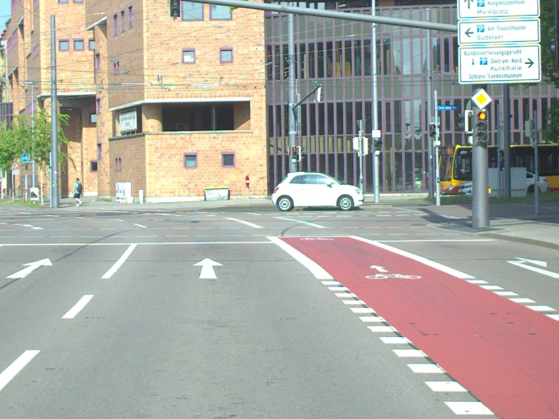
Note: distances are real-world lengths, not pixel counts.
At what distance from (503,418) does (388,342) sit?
4.28 metres

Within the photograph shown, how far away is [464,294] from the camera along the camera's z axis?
18864 millimetres

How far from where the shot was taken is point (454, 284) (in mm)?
20393

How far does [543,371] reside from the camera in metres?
11.7

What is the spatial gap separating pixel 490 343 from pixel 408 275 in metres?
8.50

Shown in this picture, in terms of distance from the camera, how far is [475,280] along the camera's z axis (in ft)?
69.4

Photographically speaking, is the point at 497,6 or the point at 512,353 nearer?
the point at 512,353

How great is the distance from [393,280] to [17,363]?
33.4ft

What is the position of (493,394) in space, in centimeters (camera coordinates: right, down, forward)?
(150, 129, 1043)

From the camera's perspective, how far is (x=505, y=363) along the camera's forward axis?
12104 mm

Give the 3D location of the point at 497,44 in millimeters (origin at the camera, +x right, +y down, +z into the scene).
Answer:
(5948, -4474, 40524)

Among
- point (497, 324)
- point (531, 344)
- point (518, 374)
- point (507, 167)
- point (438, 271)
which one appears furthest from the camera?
point (507, 167)

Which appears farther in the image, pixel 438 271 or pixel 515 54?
pixel 515 54

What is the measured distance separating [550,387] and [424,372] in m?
1.18

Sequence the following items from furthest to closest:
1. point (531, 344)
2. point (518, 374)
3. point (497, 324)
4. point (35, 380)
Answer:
point (497, 324) → point (531, 344) → point (518, 374) → point (35, 380)

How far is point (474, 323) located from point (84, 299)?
5.01 metres

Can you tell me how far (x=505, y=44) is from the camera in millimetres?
40485

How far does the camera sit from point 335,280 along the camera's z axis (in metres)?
21.3

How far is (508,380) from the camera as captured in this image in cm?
1120

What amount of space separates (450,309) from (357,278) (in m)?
4.61

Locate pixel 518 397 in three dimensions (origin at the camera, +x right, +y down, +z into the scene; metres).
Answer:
(1.67, 1.31, 10.40)

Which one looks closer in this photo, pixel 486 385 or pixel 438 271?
pixel 486 385

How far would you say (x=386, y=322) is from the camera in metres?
15.6
